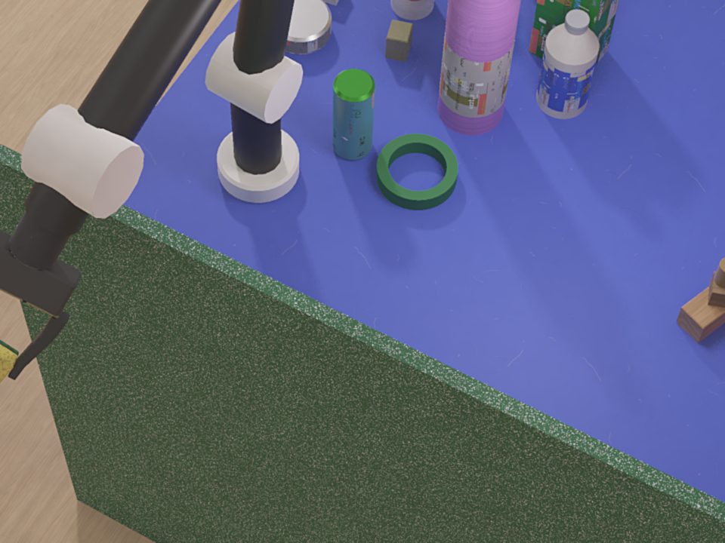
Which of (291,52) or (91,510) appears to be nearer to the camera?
(291,52)

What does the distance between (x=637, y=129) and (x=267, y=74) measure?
1.792ft

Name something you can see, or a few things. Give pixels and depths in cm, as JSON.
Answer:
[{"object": "bottle", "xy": [568, 67], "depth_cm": 221.6}, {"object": "can", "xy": [353, 114], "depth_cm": 217.5}]

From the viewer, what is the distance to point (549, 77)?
225.2 centimetres

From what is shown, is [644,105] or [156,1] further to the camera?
[644,105]

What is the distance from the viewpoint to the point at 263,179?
2.21 metres

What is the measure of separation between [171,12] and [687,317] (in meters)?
0.78

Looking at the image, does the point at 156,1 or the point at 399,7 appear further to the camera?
the point at 399,7

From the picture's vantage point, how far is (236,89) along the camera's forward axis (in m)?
2.06

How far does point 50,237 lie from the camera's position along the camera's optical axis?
1702mm

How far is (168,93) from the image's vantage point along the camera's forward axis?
231.6cm

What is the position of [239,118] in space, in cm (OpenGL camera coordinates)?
(-15.0, 18.7, -211.6)

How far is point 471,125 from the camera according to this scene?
89.49 inches

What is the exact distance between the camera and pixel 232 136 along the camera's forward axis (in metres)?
2.24

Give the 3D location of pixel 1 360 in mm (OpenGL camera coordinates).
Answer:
(-375, -93, -1800)

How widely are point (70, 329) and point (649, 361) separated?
72.8 centimetres

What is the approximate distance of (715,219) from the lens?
87.83 inches

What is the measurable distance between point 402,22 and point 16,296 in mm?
794
